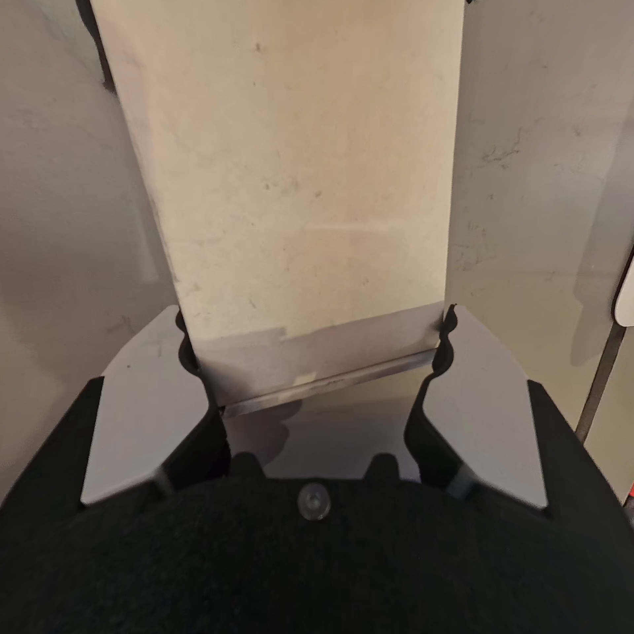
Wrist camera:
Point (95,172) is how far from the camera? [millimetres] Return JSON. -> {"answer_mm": 110}
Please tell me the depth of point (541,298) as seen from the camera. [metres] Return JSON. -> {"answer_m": 0.212}
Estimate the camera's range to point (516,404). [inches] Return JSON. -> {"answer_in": 2.8}
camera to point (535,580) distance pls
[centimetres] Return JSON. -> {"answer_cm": 4.1}
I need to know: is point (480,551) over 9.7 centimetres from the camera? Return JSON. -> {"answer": false}
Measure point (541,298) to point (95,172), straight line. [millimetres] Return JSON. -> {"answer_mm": 293}
